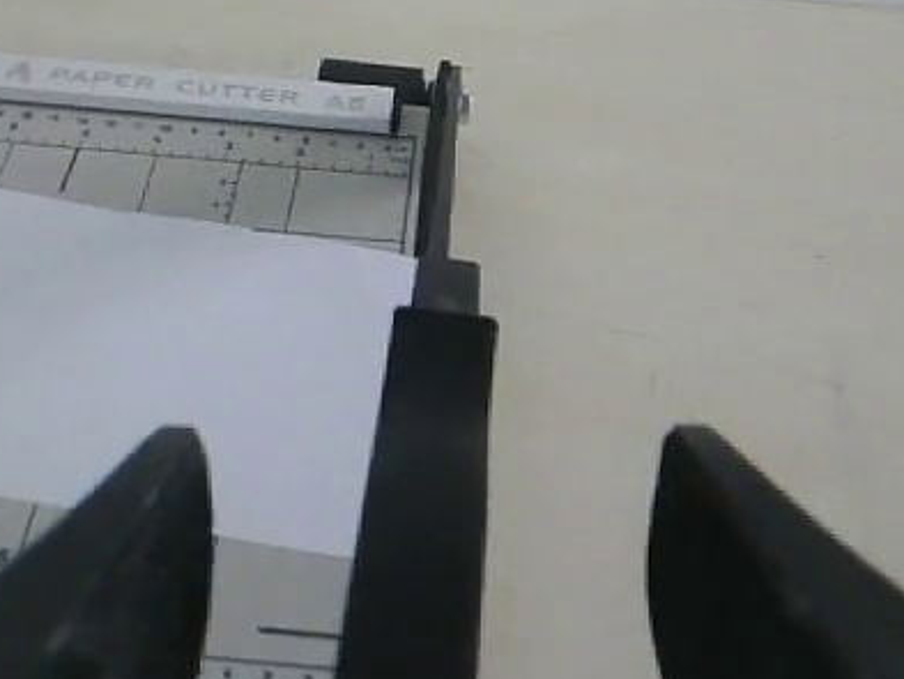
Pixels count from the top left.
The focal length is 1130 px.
What advance is still needed to bring the fingertips level with the paper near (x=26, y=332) in cm? Don't use digits. -> Twenty-one centimetres.
Which way to the paper from the tool tip, left or right? -> Left.
